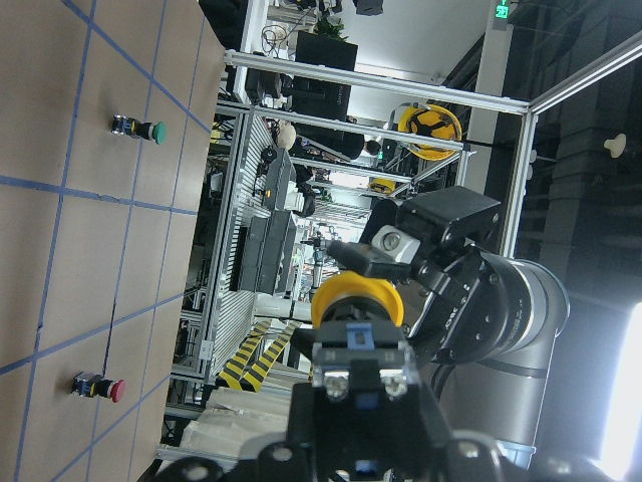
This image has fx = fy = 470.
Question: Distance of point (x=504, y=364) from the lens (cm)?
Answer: Roughly 37.8 centimeters.

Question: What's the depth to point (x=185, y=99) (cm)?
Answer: Its depth is about 110.0 centimeters.

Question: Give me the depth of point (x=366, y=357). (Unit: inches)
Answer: It's about 5.4 inches away.

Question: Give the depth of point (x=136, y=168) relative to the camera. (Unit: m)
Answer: Estimated at 0.893 meters.

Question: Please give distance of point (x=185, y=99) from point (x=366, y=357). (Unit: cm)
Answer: That's roughly 108.7 centimeters.

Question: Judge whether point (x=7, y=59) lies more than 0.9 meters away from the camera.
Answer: no

